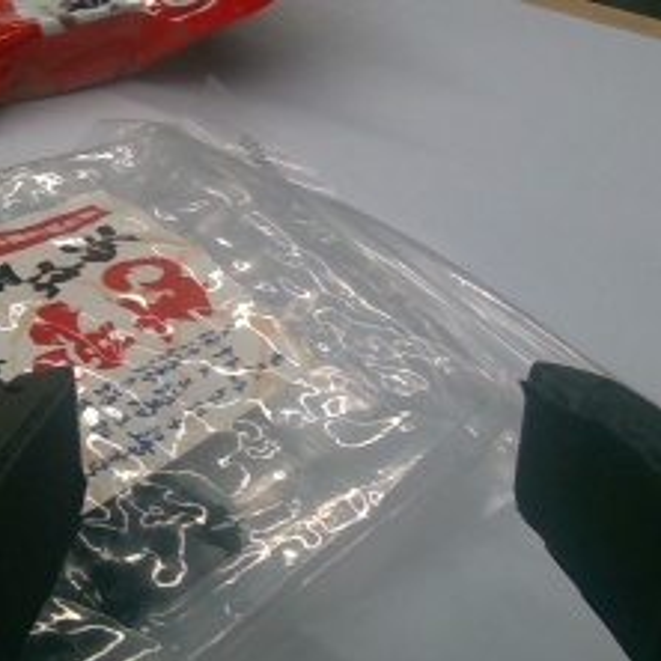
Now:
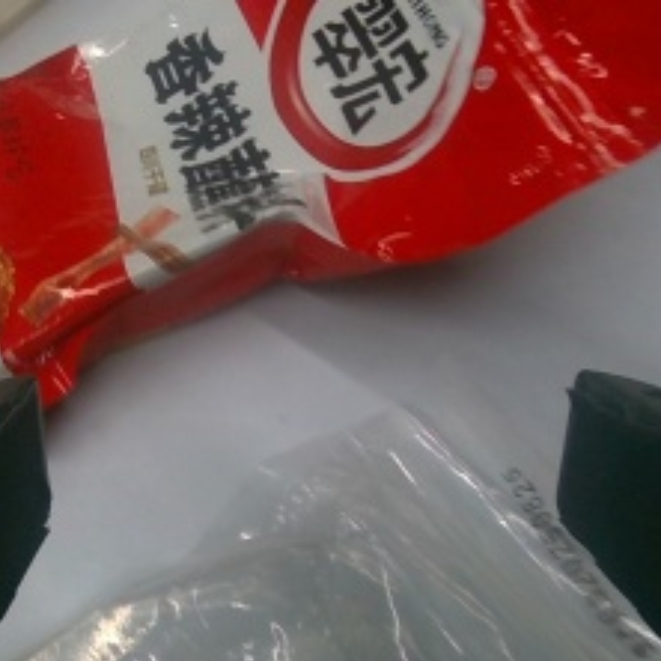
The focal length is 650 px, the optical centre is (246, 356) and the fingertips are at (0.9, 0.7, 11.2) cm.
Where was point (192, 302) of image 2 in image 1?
[73, 68]
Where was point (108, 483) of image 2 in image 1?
[12, 157]
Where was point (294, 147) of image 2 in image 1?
out of view
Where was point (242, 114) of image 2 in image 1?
out of view
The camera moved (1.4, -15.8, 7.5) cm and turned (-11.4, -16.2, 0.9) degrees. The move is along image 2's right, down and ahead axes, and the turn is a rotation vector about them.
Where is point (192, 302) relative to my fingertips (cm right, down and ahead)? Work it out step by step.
Same point in image 1: (73, 68)
Lens distortion: small
With the camera's turn undone = (73, 68) rotated by (11.4, 16.2, -0.9) degrees = (247, -88)
Parallax in y = -88 - 302 = -390 px
Pixels from centre = -88 - 356 = -444 px
Depth = (focal length * move down - pixels from centre * move ahead) / parallax = (650 * (-15.8) - (-444) * 7.5) / (-390) = (-10270 - (-3330)) / (-390) = -6940 / (-390) = 17.8 cm
Right of the camera = (x - centre x) * depth / focal length = (192 - 246) * 17.8 / 650 = -1.5 cm
Down from the camera = (y - centre y) * depth / focal length = (302 - 356) * 17.8 / 650 = -1.5 cm
From the fingertips = (right, down, depth) - fingertips = (-1.5, -1.5, 17.8) - (0.9, 0.7, 11.2) = (-2.4, -2.2, 6.6) cm
Between the fingers? no
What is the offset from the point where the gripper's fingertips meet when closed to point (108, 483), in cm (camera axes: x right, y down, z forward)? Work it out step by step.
Same point in image 1: (12, 157)
Lens distortion: small
With the camera's turn undone = (12, 157) rotated by (11.4, 16.2, -0.9) degrees = (191, 24)
Parallax in y = 24 - 483 = -459 px
Pixels from centre = 24 - 356 = -332 px
Depth = (focal length * move down - pixels from centre * move ahead) / parallax = (650 * (-15.8) - (-332) * 7.5) / (-459) = (-10270 - (-2490)) / (-459) = -7780 / (-459) = 16.9 cm
Right of the camera = (x - centre x) * depth / focal length = (108 - 246) * 16.9 / 650 = -3.6 cm
Down from the camera = (y - centre y) * depth / focal length = (483 - 356) * 16.9 / 650 = 3.3 cm
From the fingertips = (right, down, depth) - fingertips = (-3.6, 3.3, 16.9) - (0.9, 0.7, 11.2) = (-4.5, 2.6, 5.7) cm
Between the fingers? no
